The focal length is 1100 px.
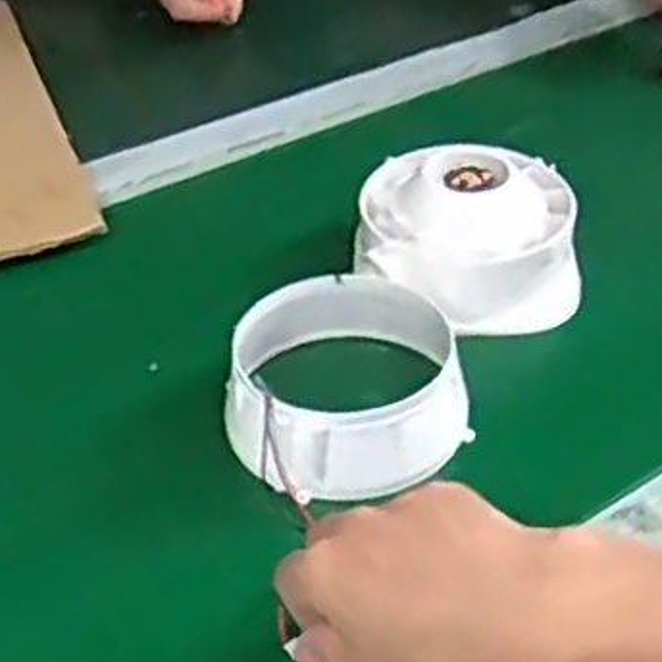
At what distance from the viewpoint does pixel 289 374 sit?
0.652 metres

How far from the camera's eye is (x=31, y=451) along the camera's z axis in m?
0.716

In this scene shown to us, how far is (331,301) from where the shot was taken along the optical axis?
574 millimetres

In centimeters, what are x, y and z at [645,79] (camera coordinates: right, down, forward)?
(26.4, -21.0, 91.5)

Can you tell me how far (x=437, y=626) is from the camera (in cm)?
36.2

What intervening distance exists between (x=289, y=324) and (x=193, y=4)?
0.416 metres

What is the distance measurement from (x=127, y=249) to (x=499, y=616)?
44.2 cm

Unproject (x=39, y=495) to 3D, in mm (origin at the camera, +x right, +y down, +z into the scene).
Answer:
(-184, 106, 719)

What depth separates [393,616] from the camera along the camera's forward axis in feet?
1.222

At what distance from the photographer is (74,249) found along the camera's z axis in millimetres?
707

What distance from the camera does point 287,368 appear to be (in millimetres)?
654

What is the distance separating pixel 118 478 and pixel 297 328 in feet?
0.700

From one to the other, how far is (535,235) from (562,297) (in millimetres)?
40

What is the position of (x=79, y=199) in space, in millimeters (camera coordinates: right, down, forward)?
(-160, -84, 733)

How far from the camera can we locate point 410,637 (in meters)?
0.368

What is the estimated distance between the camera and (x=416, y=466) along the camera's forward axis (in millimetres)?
543

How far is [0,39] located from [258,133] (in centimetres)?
25.1
